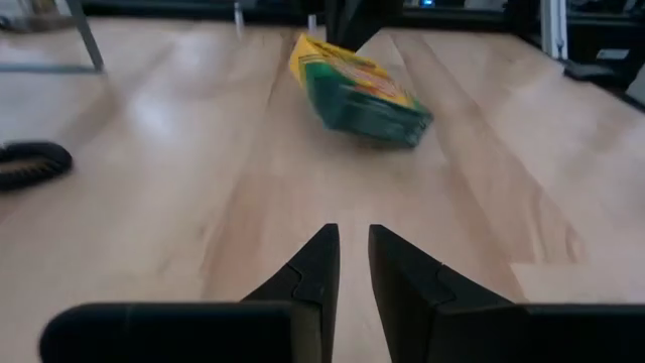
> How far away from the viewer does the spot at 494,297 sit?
About 60mm
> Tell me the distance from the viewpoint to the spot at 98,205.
About 175mm
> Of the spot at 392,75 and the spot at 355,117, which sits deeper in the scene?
The spot at 392,75
